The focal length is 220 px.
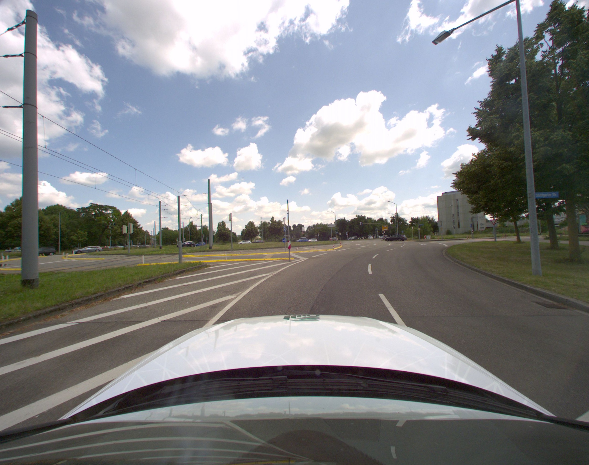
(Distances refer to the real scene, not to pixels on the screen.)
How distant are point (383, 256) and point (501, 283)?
8.64 metres

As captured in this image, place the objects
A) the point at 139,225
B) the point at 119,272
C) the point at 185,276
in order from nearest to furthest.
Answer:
the point at 185,276 < the point at 119,272 < the point at 139,225

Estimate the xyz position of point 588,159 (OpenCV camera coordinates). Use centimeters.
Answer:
(1064, -260, 808)

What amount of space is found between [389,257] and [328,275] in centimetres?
762

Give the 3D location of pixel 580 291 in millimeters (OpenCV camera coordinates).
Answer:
(6668, 1419, 5217)

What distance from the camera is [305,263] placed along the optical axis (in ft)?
40.1

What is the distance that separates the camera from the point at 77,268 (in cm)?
1335

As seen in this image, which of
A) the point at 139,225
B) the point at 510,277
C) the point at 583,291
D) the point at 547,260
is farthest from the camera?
the point at 139,225

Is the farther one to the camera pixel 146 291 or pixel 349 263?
pixel 349 263

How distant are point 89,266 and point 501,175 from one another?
80.1ft

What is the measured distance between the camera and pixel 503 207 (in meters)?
16.1

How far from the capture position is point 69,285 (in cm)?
624

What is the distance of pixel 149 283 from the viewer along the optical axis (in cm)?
727

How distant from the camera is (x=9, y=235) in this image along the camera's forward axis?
138 feet

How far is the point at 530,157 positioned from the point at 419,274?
532cm

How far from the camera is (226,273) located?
918 centimetres

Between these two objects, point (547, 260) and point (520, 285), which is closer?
point (520, 285)

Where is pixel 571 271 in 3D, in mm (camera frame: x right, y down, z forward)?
(10152, 1471, 8210)

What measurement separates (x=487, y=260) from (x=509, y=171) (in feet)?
14.8

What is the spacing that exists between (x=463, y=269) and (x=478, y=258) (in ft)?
13.3

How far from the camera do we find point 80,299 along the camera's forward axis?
16.8ft

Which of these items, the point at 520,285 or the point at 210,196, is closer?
the point at 520,285

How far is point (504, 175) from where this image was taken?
1113 centimetres
